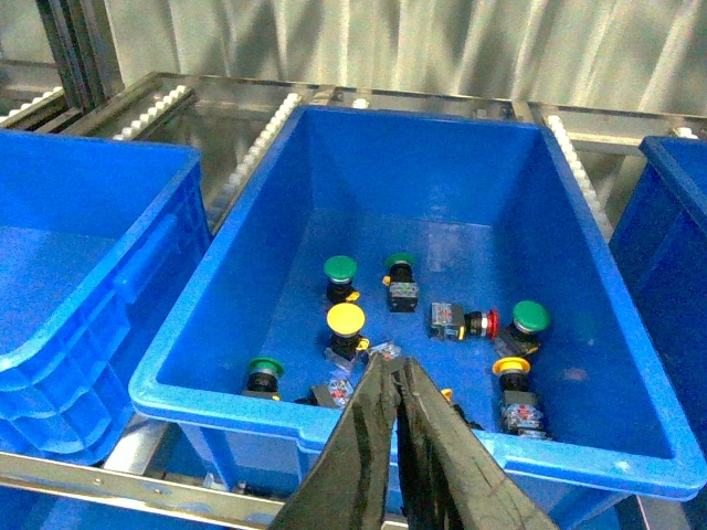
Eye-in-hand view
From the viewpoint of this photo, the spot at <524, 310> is 46.2 cm away.
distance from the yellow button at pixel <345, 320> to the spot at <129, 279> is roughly 20.2 cm
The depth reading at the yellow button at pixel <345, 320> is 44.9 cm.
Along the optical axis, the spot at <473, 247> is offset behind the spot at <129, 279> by 28.1 cm.
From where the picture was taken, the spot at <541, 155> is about 56.1 cm away.
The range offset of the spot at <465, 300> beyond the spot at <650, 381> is 28.2 cm.
